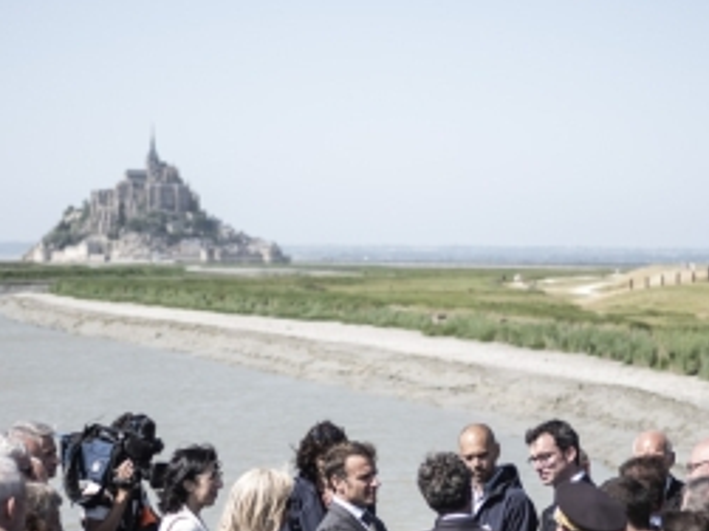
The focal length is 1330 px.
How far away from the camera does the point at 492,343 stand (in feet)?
145

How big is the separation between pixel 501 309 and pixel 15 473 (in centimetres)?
5738

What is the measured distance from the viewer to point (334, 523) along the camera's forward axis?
5.53 metres

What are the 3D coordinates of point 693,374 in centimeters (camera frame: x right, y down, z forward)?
(851, 275, 3329)

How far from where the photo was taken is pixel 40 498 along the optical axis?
16.2 feet

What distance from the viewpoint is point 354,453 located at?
5785 millimetres

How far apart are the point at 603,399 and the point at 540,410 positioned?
4.77ft

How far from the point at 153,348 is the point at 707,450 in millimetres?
46080

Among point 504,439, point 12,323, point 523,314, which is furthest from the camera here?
point 12,323

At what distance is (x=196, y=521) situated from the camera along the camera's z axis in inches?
210

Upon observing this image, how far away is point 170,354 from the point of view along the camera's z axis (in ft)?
159

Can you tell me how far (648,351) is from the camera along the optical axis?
36.6m

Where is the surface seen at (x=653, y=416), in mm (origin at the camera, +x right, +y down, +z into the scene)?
(6375, 3229, 28168)

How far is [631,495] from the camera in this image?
523 cm

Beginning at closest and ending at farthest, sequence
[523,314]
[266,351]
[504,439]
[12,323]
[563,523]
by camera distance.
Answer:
[563,523] < [504,439] < [266,351] < [523,314] < [12,323]

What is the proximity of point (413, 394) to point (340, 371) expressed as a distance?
16.8 feet

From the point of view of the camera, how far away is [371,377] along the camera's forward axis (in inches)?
1517

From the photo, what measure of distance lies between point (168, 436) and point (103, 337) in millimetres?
32054

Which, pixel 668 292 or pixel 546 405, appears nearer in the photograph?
pixel 546 405

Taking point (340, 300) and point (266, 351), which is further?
point (340, 300)

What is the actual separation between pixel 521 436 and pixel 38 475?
68.0ft

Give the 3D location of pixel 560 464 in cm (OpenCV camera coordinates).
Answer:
(108, 105, 690)

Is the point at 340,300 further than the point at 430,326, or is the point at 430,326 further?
the point at 340,300
